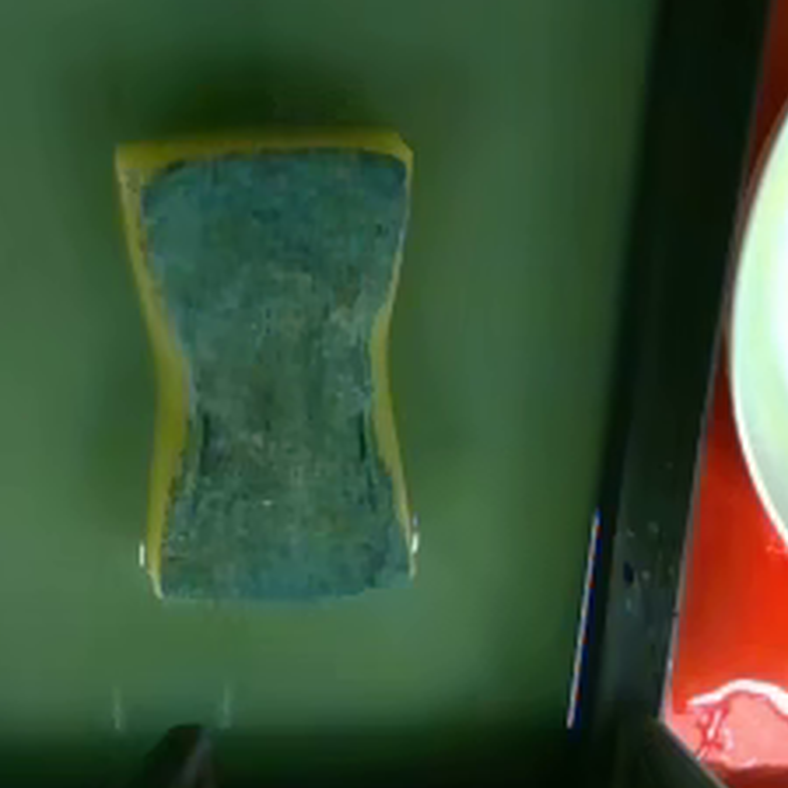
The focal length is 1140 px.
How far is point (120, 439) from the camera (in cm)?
24.4
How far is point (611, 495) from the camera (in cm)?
26.4
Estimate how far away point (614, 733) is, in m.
0.271
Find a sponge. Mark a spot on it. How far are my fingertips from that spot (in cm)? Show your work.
Where the fingertips would meet: pixel (413, 783), depth: about 9.5 cm
Sponge: pixel (260, 215), depth: about 21.1 cm
Ahead = object depth - fingertip depth = 21.1 - 9.5 = 11.6 cm
Right of the fingertips: about -2.9 cm
Down from the fingertips: about -6.4 cm
Straight-line distance = sqrt(ahead^2 + right^2 + down^2) = sqrt(11.6^2 + (-2.9)^2 + (-6.4)^2) = 13.6 cm
